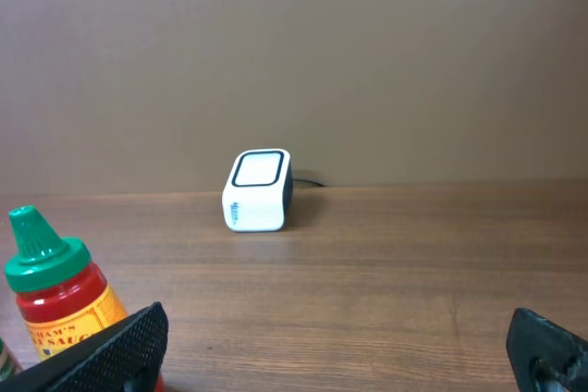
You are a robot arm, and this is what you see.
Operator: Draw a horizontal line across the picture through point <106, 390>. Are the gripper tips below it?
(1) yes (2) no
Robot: (2)
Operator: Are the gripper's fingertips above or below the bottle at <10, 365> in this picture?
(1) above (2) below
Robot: (1)
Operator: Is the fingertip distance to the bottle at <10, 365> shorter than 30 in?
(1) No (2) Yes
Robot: (2)
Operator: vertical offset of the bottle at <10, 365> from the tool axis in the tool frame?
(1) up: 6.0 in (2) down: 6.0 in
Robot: (2)
